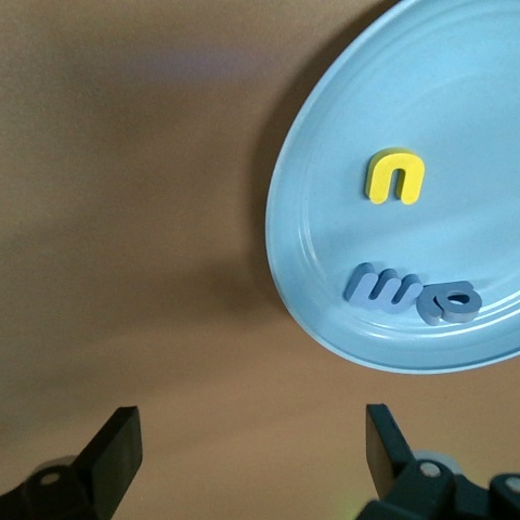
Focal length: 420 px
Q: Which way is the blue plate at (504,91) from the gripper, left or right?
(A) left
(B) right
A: (B) right
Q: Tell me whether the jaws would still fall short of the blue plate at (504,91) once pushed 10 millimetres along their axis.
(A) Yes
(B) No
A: (A) Yes
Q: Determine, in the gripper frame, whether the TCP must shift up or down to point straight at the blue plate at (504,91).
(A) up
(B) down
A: (A) up
